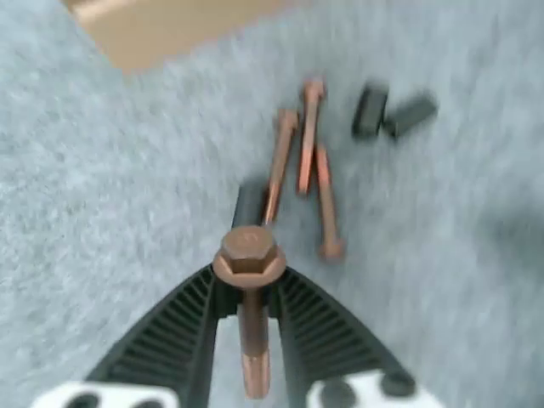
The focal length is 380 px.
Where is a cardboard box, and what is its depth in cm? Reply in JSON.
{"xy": [138, 33], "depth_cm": 23.7}
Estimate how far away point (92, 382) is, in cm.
7.4
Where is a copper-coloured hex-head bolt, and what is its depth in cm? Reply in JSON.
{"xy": [314, 87], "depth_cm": 25.6}
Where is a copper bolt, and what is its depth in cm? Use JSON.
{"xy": [331, 251], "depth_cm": 24.1}
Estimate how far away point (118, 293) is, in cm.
25.1
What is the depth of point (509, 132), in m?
0.267
